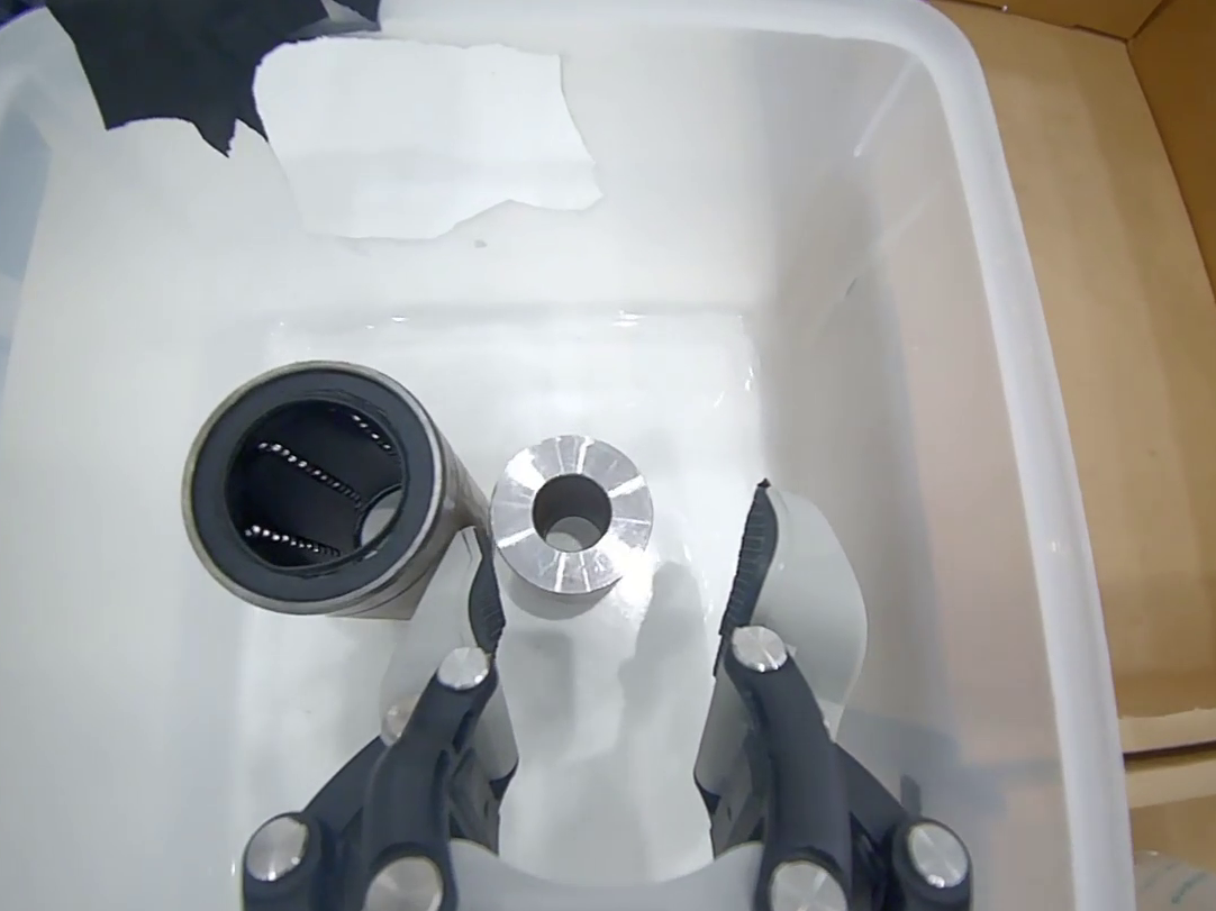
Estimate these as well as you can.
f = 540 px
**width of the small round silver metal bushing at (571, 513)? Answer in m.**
0.037 m.

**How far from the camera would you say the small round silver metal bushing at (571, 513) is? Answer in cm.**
14.6 cm.

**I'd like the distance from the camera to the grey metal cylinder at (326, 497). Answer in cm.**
13.8 cm.

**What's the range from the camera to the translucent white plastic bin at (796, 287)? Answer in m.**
0.163 m.

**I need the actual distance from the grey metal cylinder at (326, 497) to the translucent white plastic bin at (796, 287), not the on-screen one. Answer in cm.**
14.8 cm.

